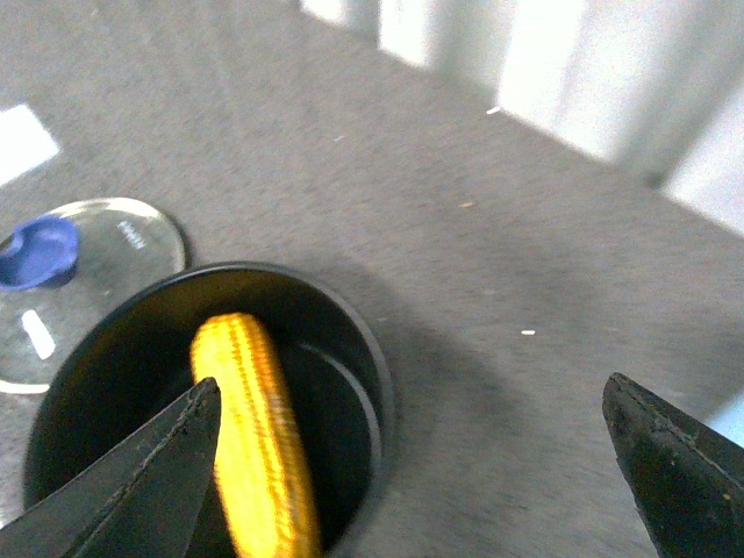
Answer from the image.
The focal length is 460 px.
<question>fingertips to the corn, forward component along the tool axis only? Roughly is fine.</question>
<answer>3 inches</answer>
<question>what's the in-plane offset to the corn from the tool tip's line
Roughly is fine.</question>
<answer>left 2 inches / down 5 inches</answer>
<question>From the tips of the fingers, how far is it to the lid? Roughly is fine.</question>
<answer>13 inches</answer>
